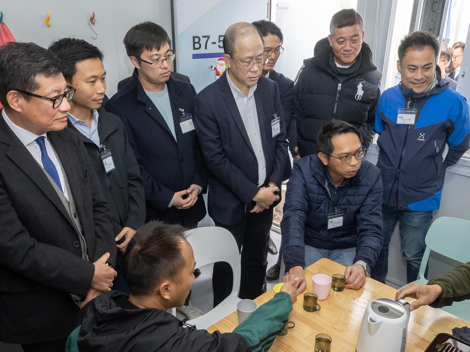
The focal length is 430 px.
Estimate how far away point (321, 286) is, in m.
1.749
